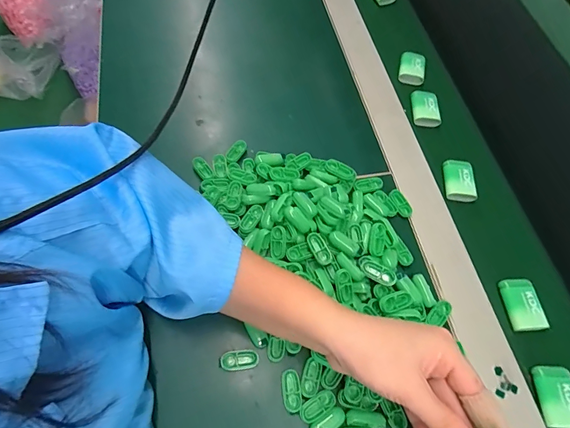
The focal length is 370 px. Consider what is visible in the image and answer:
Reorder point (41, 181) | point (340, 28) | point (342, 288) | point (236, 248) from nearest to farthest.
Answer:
1. point (41, 181)
2. point (236, 248)
3. point (342, 288)
4. point (340, 28)

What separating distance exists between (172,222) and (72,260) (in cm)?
9.6

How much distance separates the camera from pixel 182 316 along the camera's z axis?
1.044 feet

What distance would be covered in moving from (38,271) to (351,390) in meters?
0.265

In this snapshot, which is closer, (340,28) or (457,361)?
(457,361)

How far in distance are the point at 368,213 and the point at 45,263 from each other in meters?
0.315

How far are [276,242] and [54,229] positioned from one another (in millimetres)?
207

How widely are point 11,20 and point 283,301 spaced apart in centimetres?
179.2

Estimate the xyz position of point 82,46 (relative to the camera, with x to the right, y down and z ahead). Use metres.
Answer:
(-0.782, -0.645, 1.381)

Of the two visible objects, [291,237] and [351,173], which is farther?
[351,173]

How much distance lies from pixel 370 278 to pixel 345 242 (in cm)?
4.2

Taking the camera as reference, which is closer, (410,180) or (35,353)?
(35,353)

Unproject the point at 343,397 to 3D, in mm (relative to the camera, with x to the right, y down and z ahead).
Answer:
(52, 162, 331)

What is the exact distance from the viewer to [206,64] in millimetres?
529

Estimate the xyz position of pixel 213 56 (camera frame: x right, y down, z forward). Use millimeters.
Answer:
(-107, -234, 544)

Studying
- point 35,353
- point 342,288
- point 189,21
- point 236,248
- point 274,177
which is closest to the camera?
point 35,353

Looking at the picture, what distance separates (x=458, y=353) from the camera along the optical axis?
10.32 inches

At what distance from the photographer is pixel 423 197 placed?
28.37 inches

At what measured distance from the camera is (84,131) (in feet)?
0.945

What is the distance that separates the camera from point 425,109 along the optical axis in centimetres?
50.0

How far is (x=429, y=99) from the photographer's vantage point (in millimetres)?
506

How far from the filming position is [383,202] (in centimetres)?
42.7

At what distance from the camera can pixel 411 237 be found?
16.72 inches
